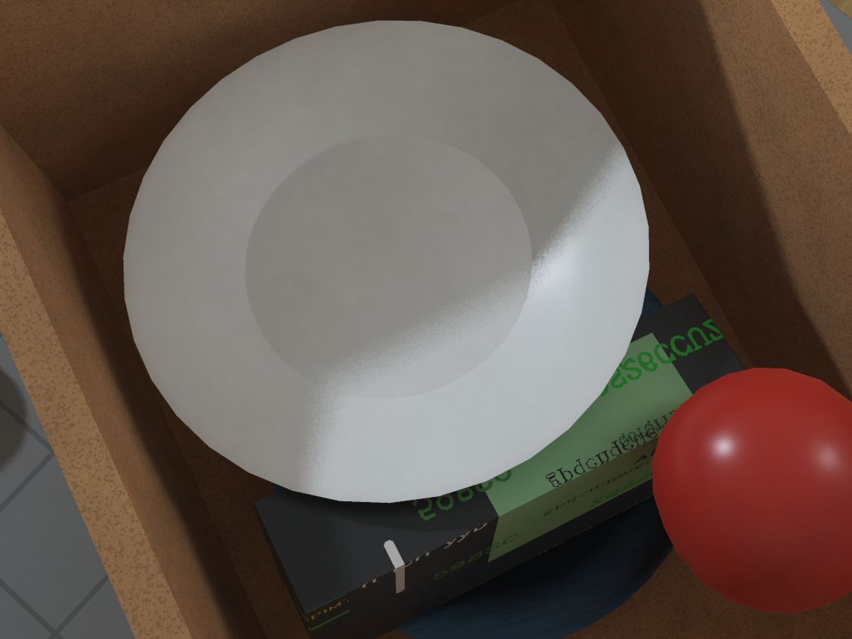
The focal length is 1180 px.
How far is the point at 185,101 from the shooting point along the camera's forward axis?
0.474 metres

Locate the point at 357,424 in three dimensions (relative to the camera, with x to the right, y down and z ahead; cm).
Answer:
(-2.3, 3.5, 38.9)

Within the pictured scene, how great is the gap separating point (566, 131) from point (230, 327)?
13.6 cm

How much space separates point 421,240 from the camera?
1.368ft

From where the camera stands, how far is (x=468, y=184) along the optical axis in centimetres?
42.4

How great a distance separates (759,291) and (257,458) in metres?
0.213

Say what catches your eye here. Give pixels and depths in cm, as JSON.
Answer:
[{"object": "box", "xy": [500, 516], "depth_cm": 37.6}]

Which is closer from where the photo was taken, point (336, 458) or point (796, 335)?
point (336, 458)

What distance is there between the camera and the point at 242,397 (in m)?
0.391

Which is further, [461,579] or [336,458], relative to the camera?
[461,579]

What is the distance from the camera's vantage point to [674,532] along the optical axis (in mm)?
357

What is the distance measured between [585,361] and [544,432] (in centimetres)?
2.8

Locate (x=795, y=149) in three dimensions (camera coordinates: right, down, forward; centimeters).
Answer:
(12.1, -5.6, 38.7)

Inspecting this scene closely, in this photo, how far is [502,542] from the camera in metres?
0.410

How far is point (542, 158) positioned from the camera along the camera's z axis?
41.8 centimetres

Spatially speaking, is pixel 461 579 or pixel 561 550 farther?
pixel 561 550

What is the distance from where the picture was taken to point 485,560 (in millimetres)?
423

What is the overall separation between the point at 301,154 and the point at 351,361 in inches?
3.23
